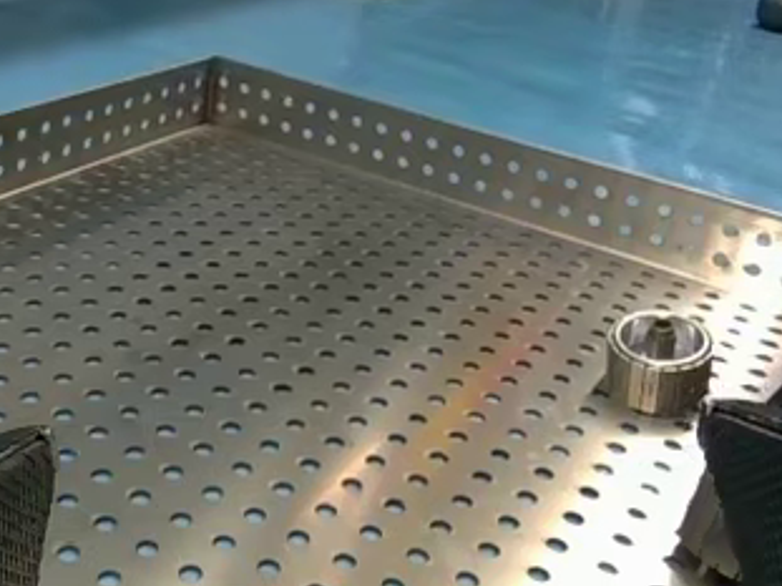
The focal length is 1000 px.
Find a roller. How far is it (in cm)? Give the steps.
Position in the image: (655, 363)
Opposite edges: (607, 355), (711, 373)
Size in the image = sqrt((711 - 607)^2 + (373 - 355)^2) = 106 px
Real size: about 3.5 cm
Depth = focal length * real size / size in the image = 1000 * 3.5 / 106 = 33.0 cm
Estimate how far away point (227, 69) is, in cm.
56.1
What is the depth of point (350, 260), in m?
0.43
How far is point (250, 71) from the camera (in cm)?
55.2
